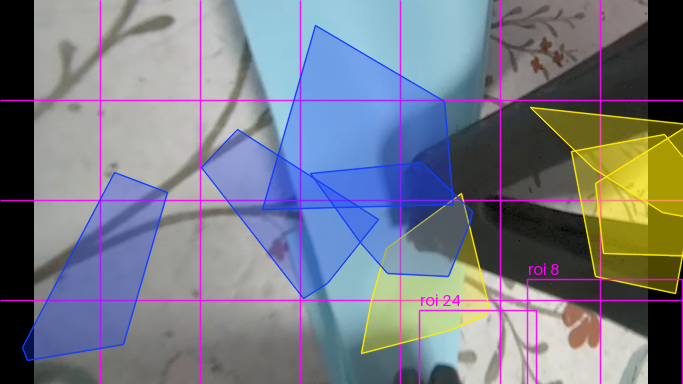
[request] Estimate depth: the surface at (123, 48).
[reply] Around 81 mm.
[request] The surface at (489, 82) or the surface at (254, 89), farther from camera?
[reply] Farther: the surface at (489, 82)
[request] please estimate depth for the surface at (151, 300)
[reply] It's about 86 mm away.
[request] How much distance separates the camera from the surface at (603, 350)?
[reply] Roughly 130 mm.
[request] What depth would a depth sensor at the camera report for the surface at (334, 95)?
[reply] Its depth is about 93 mm.
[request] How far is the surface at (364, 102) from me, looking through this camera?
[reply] Estimated at 94 mm.
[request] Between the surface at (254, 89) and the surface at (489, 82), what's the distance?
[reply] Somewhere around 55 mm.
